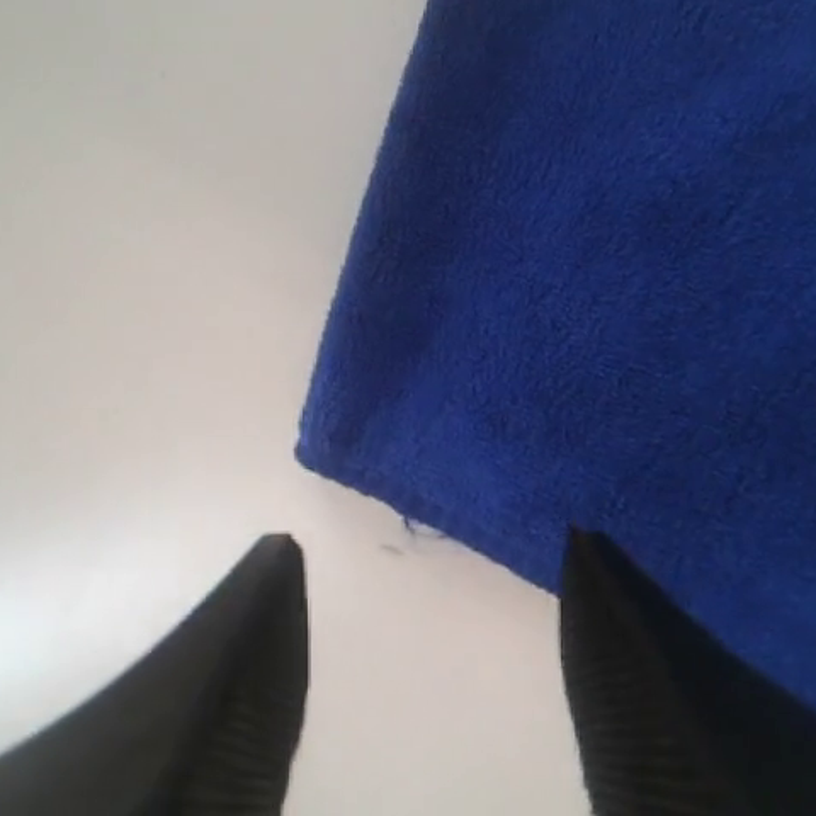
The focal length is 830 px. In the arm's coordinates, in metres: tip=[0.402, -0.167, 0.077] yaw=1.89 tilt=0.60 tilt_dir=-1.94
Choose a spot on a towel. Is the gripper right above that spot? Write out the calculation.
Towel: at (629, 162)
Where the gripper would land: (542, 537)
Offset right in the image ≈ 0.017 m
Offset up in the image ≈ 0.070 m
Image right, in the arm's axes = (cos(yaw), sin(yaw)) = (cos(1.89), sin(1.89)) = (-0.314, 0.949)
Image up, in the arm's axes = (-sin(yaw), cos(yaw)) = (-0.949, -0.314)
Move = offset right × image right + offset up × image up = 0.017 × (-0.314, 0.949) + 0.070 × (-0.949, -0.314) = (-0.072, -0.006) m
Goal = tip + move = (0.402, -0.167) + (-0.072, -0.006) = (0.330, -0.173) m
Length of the move = √((-0.072)² + (-0.006)²) = 0.072 m
Lined up (within 0.02 m)? 0.072 ≥ 0.02, so no
